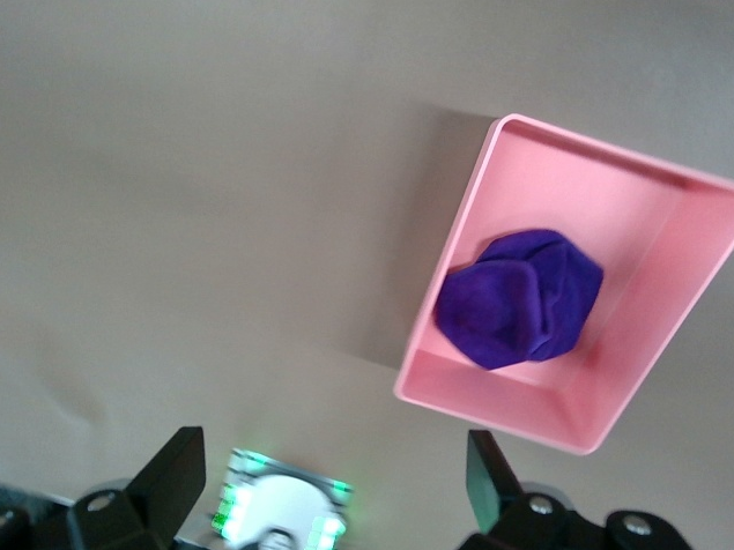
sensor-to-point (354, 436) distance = 664 mm
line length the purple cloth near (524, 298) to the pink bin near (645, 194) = 171 mm
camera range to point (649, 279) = 488 mm
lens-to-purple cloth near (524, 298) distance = 501 mm
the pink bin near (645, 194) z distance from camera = 480 mm
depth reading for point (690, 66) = 428 mm
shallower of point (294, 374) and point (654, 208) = Point (654, 208)
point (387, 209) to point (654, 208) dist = 294 mm
